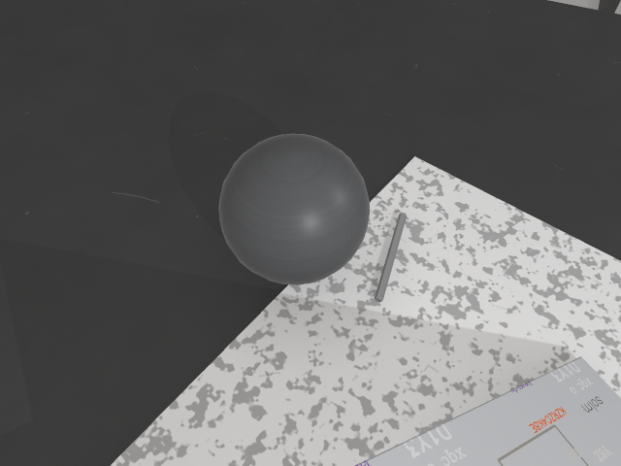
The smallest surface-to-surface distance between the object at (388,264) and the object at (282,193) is 2.0 cm.
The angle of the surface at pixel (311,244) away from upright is 26 degrees.
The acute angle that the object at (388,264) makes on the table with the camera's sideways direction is 72 degrees.
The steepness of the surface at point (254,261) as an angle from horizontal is 89 degrees.
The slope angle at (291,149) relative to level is 8 degrees.
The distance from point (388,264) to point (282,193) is 7.6 cm.
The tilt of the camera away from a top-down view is 38 degrees.
